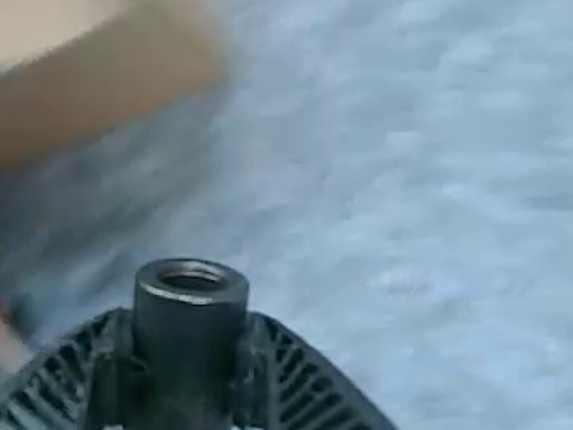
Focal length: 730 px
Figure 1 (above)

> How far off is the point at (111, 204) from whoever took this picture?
around 7.6 in
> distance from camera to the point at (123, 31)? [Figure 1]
around 5.8 in
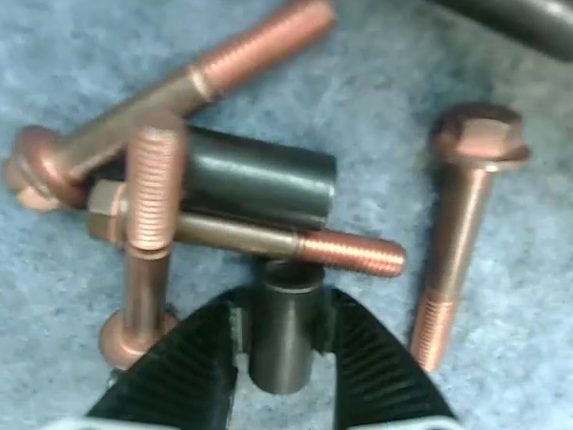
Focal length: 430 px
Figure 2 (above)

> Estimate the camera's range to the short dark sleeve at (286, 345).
around 4.2 in
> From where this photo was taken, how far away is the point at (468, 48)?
around 3.5 in
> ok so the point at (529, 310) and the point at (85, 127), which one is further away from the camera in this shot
the point at (529, 310)
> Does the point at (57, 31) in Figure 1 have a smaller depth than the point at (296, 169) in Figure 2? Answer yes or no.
no
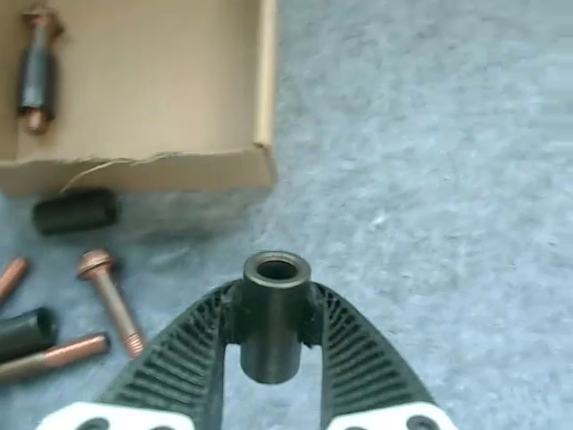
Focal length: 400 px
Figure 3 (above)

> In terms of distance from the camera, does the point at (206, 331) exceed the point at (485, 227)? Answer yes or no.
no
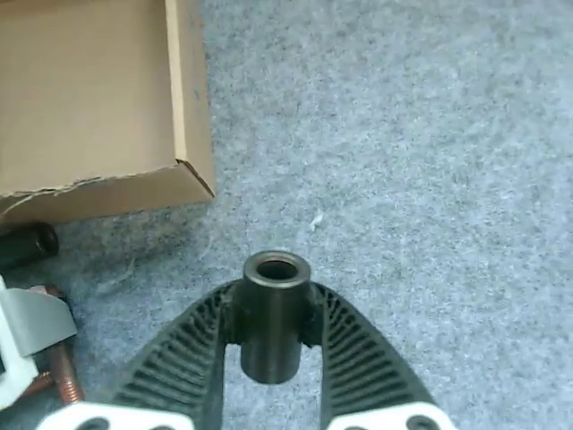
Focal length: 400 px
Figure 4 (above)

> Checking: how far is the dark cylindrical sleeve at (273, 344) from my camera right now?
around 4.3 in
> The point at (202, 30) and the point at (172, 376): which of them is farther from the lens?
the point at (202, 30)
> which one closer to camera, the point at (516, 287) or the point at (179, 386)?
the point at (179, 386)
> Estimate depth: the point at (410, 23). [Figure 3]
around 9.4 in
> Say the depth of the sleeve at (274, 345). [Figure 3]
around 4.4 in
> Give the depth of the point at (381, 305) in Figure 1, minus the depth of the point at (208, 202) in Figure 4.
-1.7 in
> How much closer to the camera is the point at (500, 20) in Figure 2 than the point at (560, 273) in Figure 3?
4.7 in
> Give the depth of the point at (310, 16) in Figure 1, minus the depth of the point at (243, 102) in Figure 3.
-1.7 in
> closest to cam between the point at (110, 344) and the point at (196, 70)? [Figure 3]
the point at (110, 344)
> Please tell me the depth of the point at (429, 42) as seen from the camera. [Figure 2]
around 3.5 in
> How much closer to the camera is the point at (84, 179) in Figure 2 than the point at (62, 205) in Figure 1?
4.1 in
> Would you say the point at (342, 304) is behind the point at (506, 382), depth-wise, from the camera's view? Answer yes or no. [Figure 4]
no
